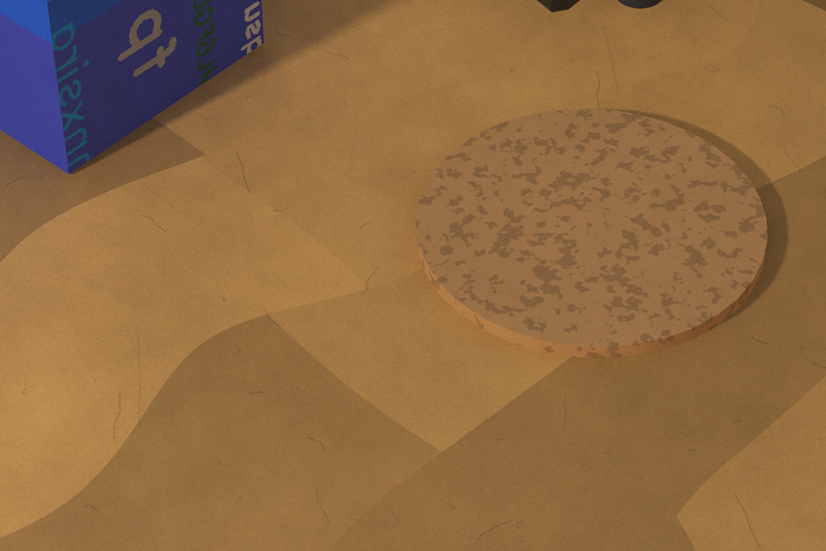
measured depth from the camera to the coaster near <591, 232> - 0.670 meters
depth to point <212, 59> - 0.717 meters
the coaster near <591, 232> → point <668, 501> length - 0.088 meters
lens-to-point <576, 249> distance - 0.666 meters
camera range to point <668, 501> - 0.610 meters
